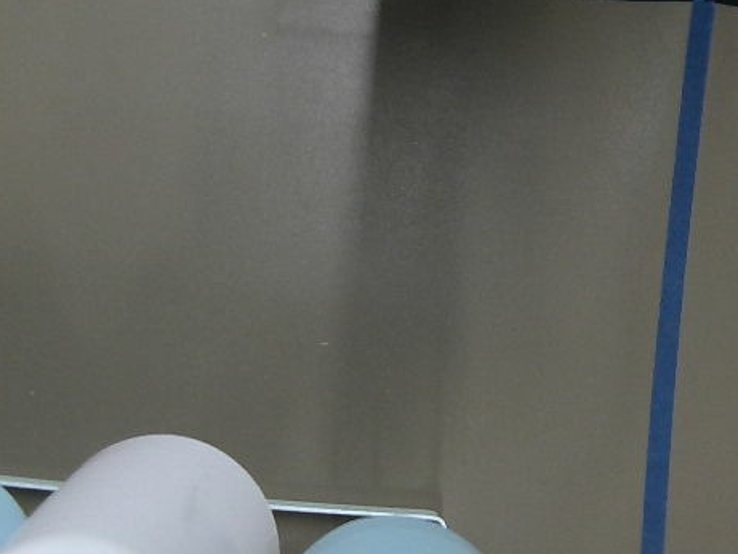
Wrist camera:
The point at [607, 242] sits 340 mm from the camera.
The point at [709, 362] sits 334 mm from the camera.
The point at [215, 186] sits 335 mm from the camera.
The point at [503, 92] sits 347 mm from the camera.
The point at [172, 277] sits 328 mm from the camera.
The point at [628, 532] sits 322 mm from the camera.
